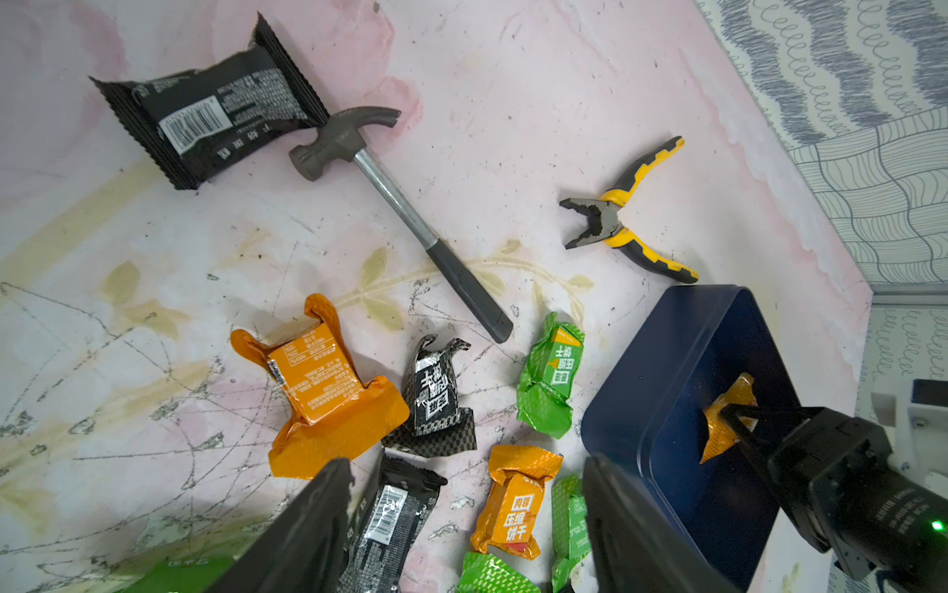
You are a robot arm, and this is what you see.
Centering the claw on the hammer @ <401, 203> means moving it 40 mm left and 40 mm up.
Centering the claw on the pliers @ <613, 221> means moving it 122 mm right and 10 mm up.
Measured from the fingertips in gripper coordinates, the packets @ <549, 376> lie 58 mm right, 71 mm down and 122 mm forward.
